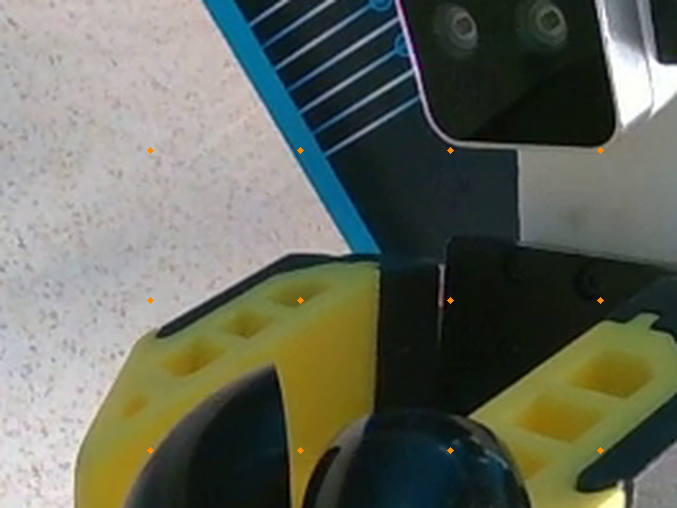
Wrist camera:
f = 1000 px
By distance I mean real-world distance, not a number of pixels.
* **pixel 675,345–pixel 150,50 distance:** 513 millimetres
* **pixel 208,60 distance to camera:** 656 millimetres
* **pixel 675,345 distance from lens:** 128 millimetres
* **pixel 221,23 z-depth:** 719 millimetres
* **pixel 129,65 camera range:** 572 millimetres
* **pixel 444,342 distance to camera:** 186 millimetres
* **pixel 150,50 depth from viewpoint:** 600 millimetres
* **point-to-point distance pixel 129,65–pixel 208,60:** 93 millimetres
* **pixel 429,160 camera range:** 736 millimetres
